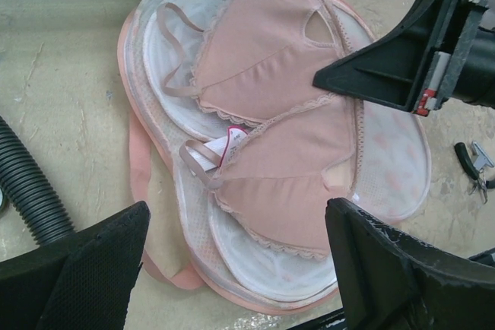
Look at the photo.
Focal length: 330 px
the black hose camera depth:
21 centimetres
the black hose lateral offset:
Left 16 centimetres
